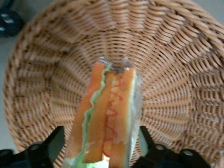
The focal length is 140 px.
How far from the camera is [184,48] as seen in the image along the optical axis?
6.37 inches

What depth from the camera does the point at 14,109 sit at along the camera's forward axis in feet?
0.593

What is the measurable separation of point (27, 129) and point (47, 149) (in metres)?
0.108

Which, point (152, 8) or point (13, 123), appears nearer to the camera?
point (152, 8)

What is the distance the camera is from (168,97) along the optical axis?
19.2 cm

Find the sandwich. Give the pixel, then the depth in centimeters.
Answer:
[105,118], 11.3 centimeters

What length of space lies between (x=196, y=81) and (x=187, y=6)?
9.5 centimetres

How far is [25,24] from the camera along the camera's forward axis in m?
0.201

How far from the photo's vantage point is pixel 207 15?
12.8 centimetres

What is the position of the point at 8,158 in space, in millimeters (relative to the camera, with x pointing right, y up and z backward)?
(-73, -51, -95)

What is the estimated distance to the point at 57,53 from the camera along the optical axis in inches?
7.37

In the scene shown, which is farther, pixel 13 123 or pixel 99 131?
pixel 13 123

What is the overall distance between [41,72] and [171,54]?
0.181 m

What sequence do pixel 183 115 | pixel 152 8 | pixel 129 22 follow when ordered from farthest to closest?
pixel 183 115, pixel 129 22, pixel 152 8

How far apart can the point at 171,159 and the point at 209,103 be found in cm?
11.0

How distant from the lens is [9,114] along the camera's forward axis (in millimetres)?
179

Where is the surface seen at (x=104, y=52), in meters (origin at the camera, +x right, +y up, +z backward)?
(-0.011, 0.046, -0.188)

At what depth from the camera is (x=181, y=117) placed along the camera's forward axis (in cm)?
19.7
